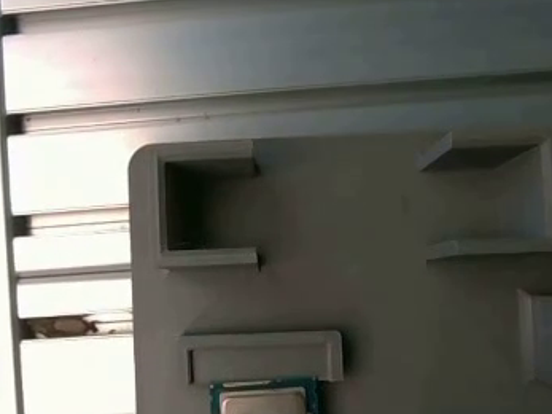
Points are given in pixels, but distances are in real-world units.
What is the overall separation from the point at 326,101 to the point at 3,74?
127 millimetres

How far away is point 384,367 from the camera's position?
0.23 metres

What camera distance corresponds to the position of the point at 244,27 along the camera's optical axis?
0.814ft

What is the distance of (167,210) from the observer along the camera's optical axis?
0.652ft

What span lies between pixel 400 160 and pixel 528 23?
0.242 ft

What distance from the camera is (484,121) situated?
246mm

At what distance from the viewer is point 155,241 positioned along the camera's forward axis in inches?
7.64

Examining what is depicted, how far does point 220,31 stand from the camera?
24.8cm

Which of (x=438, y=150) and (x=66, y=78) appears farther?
(x=66, y=78)

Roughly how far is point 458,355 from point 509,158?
7.2 cm

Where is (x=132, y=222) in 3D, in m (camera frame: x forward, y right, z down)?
(0.234, -0.054, 0.006)

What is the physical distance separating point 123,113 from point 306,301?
101 mm

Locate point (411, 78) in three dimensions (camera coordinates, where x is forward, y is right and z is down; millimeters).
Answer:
(247, 51, -48)

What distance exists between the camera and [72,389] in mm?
233

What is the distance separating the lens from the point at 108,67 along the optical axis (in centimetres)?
24.6

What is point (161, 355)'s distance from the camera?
0.743 ft

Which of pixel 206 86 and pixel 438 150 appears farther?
pixel 206 86

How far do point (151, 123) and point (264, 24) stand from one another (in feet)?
0.19

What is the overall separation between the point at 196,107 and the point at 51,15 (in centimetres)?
6.9

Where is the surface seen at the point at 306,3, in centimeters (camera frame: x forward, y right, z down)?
(25.0, 1.1, -7.8)
